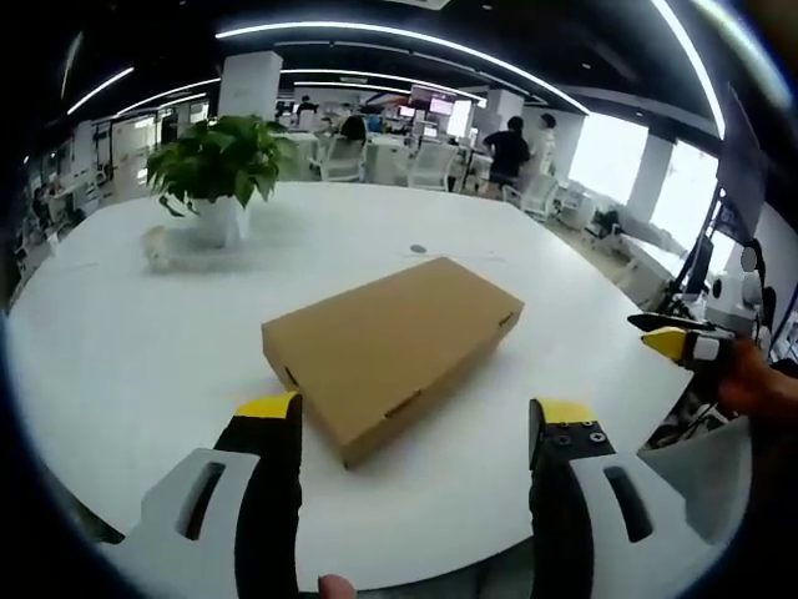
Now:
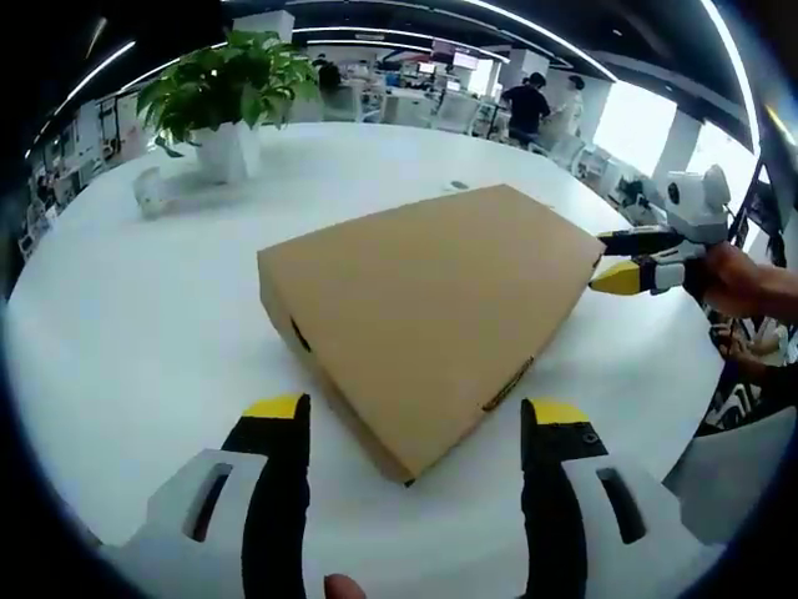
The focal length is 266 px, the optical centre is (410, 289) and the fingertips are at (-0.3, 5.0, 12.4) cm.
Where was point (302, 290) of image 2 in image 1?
[292, 351]
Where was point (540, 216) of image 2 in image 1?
[470, 285]
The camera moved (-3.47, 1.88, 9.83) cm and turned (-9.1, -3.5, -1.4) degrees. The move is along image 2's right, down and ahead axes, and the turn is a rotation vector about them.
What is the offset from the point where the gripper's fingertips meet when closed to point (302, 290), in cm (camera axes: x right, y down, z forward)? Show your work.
Match in image 1: (292, 351)
Lens distortion: too large to triangulate
Depth ≈ 13.5 cm
Right of the camera ≈ -5.8 cm
Down from the camera ≈ 0.0 cm
From the fingertips = (right, down, depth) - fingertips = (-5.8, 0.0, 13.5) - (-0.3, 5.0, 12.4) = (-5.5, -5.0, 1.1) cm
Between the fingers? no
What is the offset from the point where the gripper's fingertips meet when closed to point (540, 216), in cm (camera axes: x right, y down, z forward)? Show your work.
Match in image 1: (470, 285)
Lens distortion: too large to triangulate
Depth ≈ 24.5 cm
Right of the camera ≈ 13.5 cm
Down from the camera ≈ -7.6 cm
From the fingertips = (right, down, depth) - fingertips = (13.5, -7.6, 24.5) - (-0.3, 5.0, 12.4) = (13.8, -12.6, 12.1) cm
Between the fingers? no
